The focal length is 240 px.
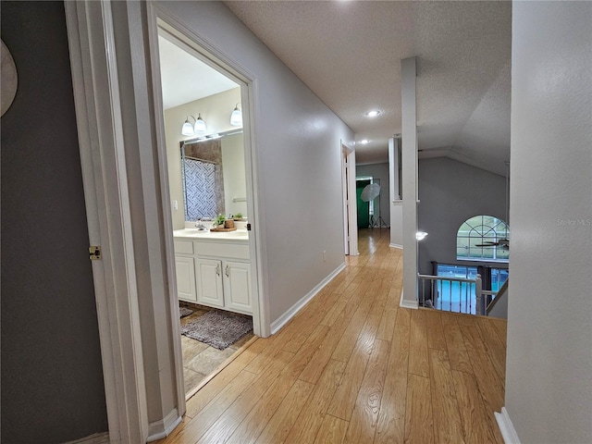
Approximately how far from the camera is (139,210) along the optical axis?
1074mm

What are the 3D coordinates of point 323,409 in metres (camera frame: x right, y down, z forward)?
(0.15, 1.00, 1.27)

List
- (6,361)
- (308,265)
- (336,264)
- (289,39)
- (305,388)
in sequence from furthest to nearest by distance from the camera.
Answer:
(336,264)
(308,265)
(289,39)
(305,388)
(6,361)

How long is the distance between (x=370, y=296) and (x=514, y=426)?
1.75 metres

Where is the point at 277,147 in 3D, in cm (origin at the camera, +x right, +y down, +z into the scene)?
(-16, -66, 213)

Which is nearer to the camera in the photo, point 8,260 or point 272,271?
point 8,260

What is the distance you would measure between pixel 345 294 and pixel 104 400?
7.54ft

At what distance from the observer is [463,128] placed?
4812 mm

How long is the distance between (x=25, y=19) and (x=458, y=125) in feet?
18.8

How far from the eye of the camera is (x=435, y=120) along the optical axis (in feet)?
14.2

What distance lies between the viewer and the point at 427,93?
10.4 ft

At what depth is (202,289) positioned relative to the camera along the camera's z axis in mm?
2428

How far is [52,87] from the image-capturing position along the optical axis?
0.99 meters

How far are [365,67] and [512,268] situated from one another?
7.16 ft

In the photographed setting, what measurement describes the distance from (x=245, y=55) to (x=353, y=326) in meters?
2.34

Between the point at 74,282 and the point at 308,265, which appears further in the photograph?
the point at 308,265

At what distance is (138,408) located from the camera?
3.52 feet

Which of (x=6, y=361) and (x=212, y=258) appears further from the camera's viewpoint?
(x=212, y=258)

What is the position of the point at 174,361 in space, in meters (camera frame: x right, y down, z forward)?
(-0.62, 0.71, 1.21)

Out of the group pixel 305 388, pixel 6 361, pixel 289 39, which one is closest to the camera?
pixel 6 361

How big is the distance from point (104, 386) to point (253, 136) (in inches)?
65.8

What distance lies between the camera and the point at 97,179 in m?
1.00

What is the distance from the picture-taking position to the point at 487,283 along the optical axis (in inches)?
333
